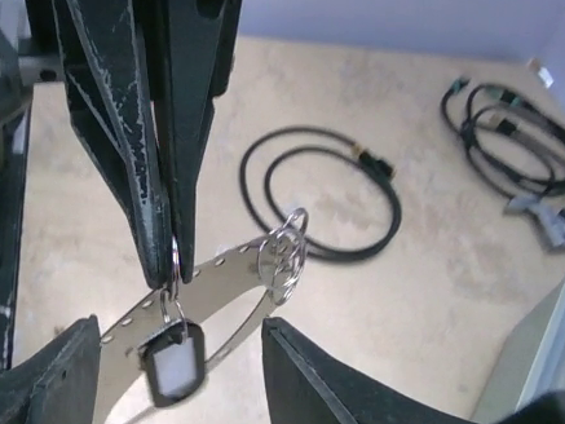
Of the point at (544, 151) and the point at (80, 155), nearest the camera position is the point at (80, 155).
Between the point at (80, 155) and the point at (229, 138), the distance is 16 centimeters.
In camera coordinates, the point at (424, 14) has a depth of 82 centimeters.
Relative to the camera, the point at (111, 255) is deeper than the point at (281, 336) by 35 centimeters.
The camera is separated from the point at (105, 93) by 15 centimeters.
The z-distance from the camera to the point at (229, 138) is 61 centimeters.
